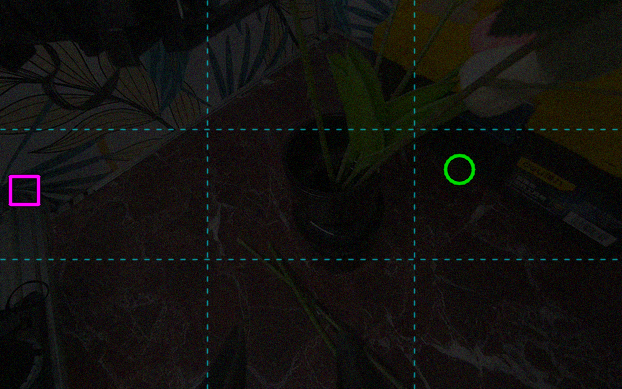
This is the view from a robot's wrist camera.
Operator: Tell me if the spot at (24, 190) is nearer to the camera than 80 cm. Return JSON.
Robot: {"result": true}
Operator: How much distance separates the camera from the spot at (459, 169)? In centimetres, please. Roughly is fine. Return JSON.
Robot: {"result_cm": 45}
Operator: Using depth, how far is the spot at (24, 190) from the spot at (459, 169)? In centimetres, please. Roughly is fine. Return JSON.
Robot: {"result_cm": 79}
